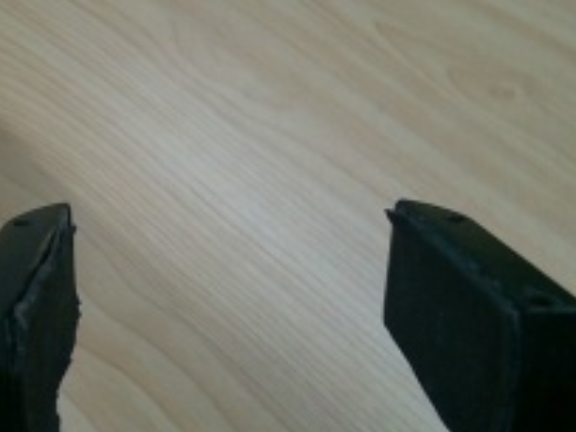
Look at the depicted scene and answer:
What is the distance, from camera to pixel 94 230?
227 millimetres

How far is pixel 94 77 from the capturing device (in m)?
0.265

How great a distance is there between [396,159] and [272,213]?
2.10 inches

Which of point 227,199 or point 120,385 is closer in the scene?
point 120,385

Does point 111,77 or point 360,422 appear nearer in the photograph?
point 360,422

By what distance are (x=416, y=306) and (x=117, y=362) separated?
0.136 m

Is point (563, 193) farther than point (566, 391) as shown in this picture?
Yes

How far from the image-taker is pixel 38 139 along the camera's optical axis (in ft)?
0.813

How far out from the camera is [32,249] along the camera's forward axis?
81 millimetres

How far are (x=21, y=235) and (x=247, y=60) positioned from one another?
20.1cm

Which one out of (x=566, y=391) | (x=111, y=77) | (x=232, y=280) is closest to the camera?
(x=566, y=391)

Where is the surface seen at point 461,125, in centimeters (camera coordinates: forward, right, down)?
(25.6, 6.7, -3.6)

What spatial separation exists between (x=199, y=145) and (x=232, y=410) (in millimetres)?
106

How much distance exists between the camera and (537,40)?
0.279 meters

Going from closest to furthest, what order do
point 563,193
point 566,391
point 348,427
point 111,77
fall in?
point 566,391
point 348,427
point 563,193
point 111,77

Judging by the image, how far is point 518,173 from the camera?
0.806 feet

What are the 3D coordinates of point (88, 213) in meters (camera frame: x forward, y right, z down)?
(0.231, -0.078, -0.001)

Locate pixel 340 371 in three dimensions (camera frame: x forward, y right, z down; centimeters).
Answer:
(20.5, 1.6, 5.0)

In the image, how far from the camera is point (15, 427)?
6.7cm

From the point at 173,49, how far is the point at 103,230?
96 millimetres

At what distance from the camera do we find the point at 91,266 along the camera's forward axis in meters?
0.220

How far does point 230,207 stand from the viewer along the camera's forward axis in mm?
234
